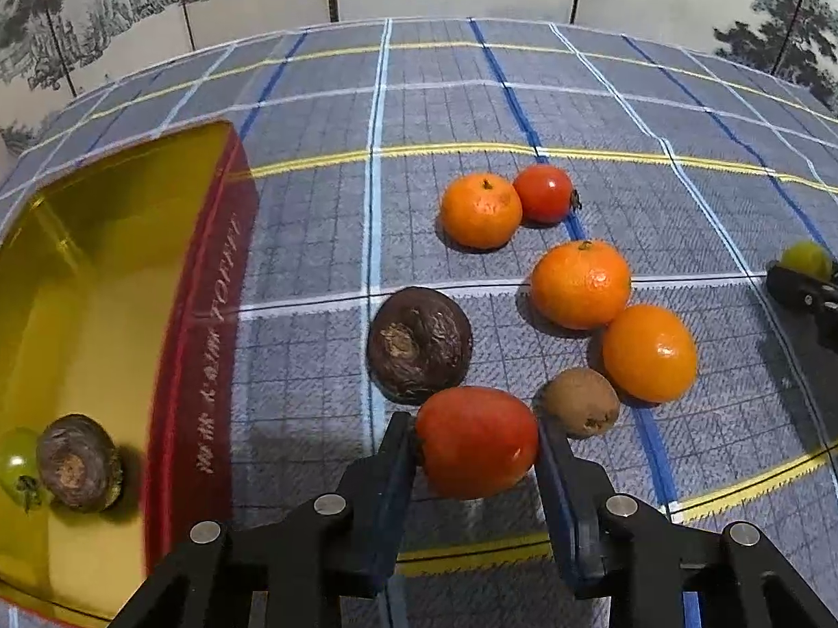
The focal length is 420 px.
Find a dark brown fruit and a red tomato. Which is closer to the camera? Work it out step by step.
Dark brown fruit: at (420, 335), depth ~ 14.0 cm
Red tomato: at (480, 437), depth ~ 10.1 cm
Compare the depths: 10.1 < 14.0
Closer: red tomato
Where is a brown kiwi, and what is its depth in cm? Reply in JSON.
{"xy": [580, 396], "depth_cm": 13.8}
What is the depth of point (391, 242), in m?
0.202
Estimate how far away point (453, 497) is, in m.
0.111
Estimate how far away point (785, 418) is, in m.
0.156
